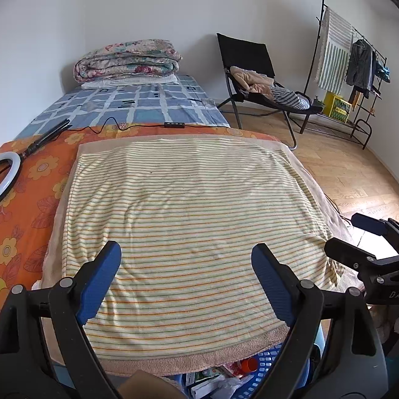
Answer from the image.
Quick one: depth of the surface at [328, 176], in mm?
Roughly 1182 mm.
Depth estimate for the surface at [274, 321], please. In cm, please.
Roughly 23.0 cm.
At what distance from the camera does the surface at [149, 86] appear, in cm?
Roughly 107.2 cm.
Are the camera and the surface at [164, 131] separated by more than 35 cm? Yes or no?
Yes.
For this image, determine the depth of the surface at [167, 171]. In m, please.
Roughly 0.416 m.
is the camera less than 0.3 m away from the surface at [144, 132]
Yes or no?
No.
